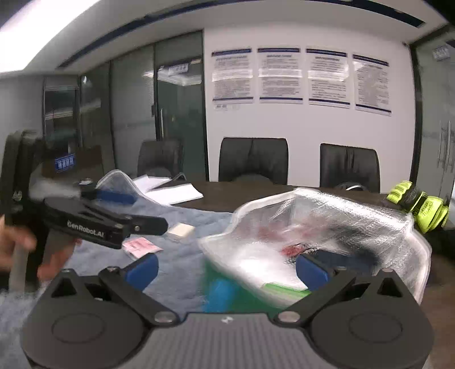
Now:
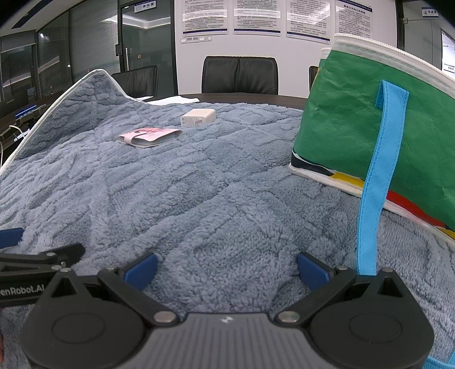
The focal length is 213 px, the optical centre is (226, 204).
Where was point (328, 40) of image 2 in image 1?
[348, 104]
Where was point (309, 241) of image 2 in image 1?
hidden
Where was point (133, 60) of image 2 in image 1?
[168, 121]
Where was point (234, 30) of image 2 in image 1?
[259, 98]
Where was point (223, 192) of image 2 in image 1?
hidden
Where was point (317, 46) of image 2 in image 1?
[338, 111]
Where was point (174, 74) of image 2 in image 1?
[204, 140]
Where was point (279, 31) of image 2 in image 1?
[302, 98]
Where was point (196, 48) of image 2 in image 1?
[225, 116]
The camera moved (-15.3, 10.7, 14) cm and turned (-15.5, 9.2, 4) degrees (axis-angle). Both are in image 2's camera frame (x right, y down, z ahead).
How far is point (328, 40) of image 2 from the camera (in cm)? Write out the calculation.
In image 1: (348, 104)
Lens distortion: too large to triangulate
Depth ≈ 184.2 cm
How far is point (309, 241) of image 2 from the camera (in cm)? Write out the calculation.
In image 1: hidden, so can't triangulate
Depth ≈ 13.7 cm
